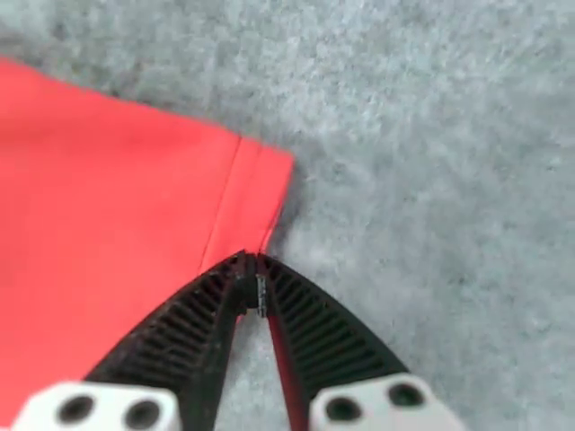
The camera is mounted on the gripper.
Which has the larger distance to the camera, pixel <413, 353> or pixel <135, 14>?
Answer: pixel <413, 353>
